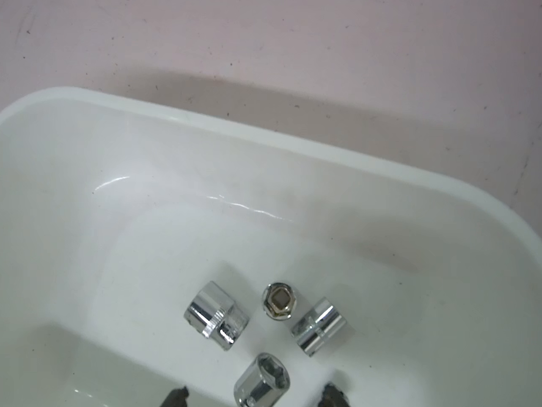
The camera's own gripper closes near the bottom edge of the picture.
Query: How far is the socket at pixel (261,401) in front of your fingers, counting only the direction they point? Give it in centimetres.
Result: 3.7 cm
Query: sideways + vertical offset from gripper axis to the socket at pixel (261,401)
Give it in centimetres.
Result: 0.6 cm to the right and 5.0 cm down
